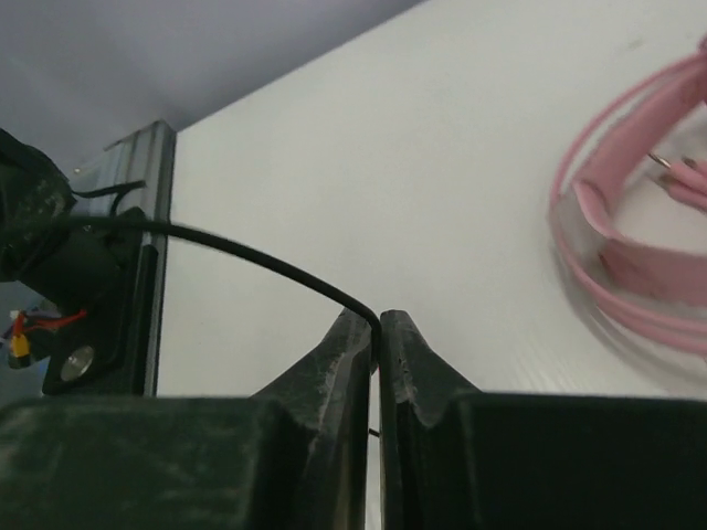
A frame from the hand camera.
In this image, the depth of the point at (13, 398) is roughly 0.401m.
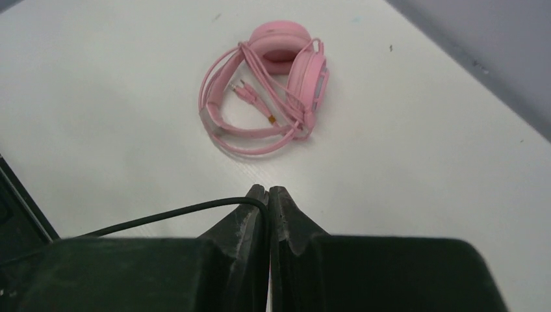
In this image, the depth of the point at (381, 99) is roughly 0.490m.
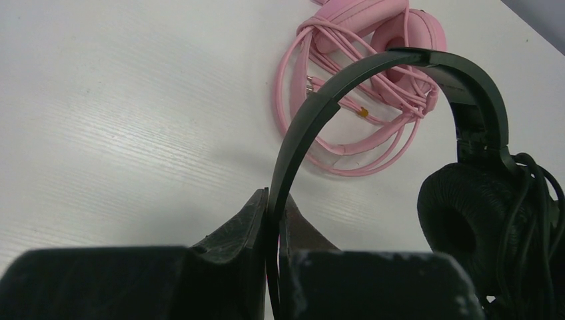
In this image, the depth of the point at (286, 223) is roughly 0.098m.
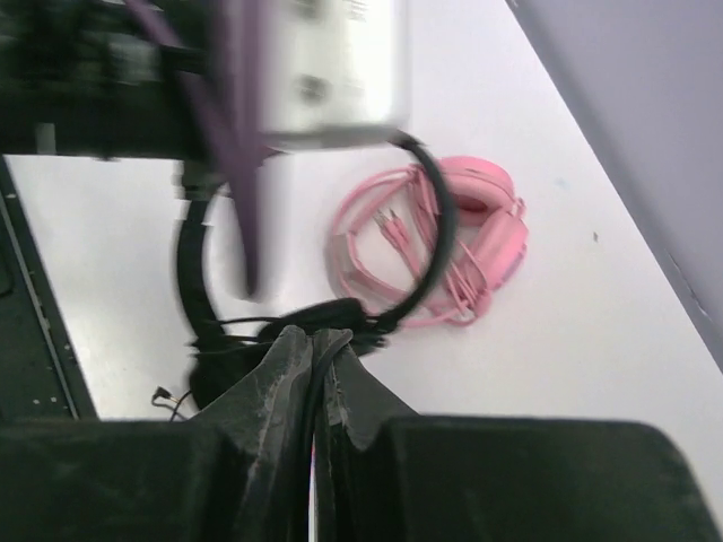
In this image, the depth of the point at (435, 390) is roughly 0.550m.
